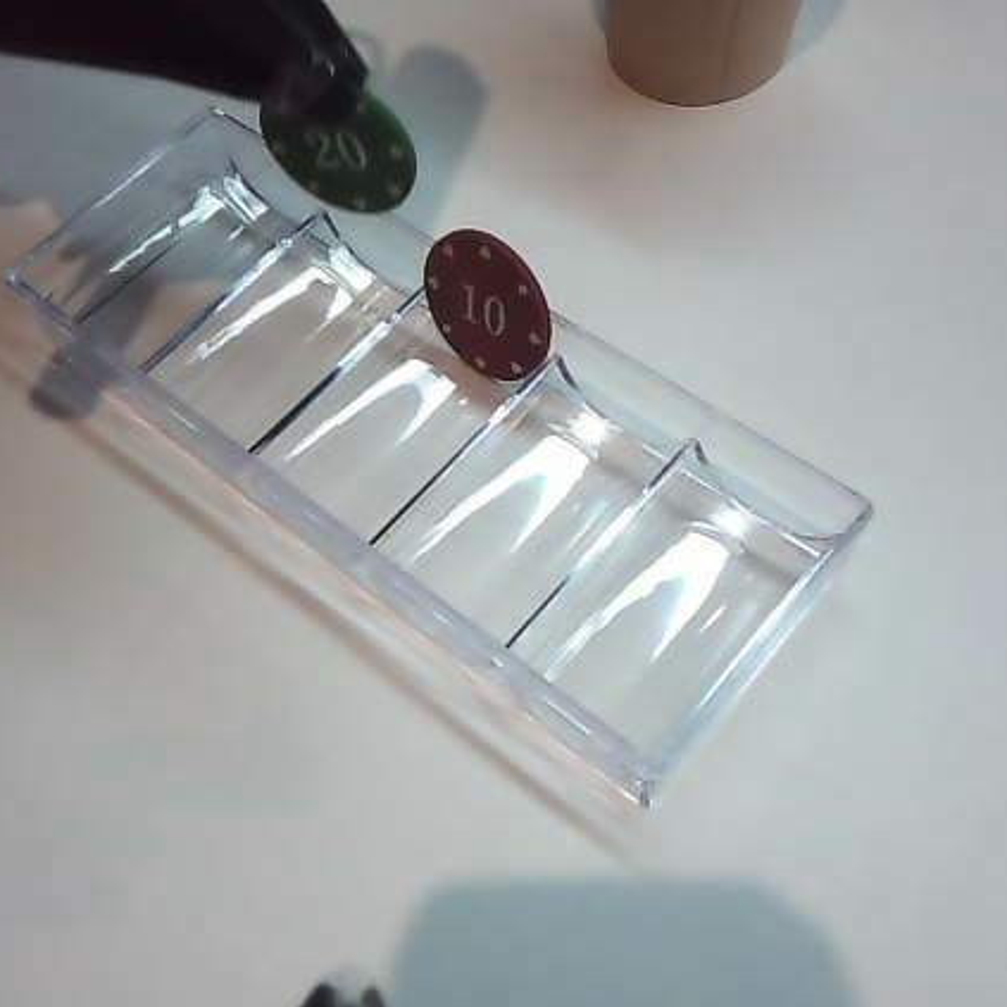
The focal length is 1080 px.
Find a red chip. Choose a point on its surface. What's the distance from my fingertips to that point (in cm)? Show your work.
Where the fingertips would meet: at (345, 989), depth ≈ 9.6 cm
Red chip: at (489, 303), depth ≈ 25.5 cm
Ahead = object depth − fingertip depth = 25.5 − 9.6 = 15.9 cm
Right of the fingertips ≈ 1.9 cm
Down from the fingertips ≈ -9.9 cm
Distance = √(ahead² + right² + down²) = √(15.9² + 1.9² + (-9.9)²) = 18.8 cm
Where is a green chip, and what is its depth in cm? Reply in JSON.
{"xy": [355, 160], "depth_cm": 24.9}
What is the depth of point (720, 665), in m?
0.234
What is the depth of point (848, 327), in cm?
27.1
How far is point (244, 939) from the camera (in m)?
0.219
